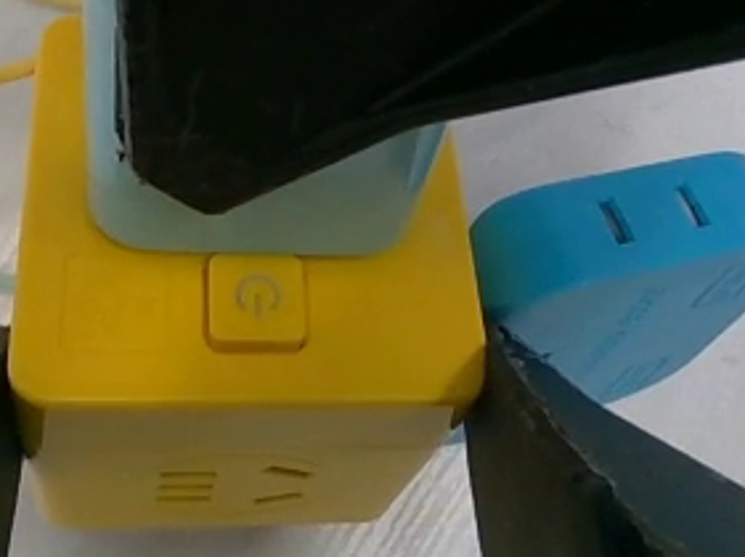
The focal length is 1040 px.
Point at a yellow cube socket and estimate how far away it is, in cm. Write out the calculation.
Pixel: (194, 388)
Endpoints: (20, 267), (477, 312)
Apparent size = √((477 − 20)² + (312 − 267)²) = 459 px
Physical size ≈ 5.7 cm
Depth = focal length × physical size ÷ apparent size = 1040 × 5.7 ÷ 459 = 12.9 cm
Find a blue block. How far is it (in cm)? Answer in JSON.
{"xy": [611, 271], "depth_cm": 14.0}
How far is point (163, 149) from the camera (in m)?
0.100
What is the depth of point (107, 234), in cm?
12.8
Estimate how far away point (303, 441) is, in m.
0.133
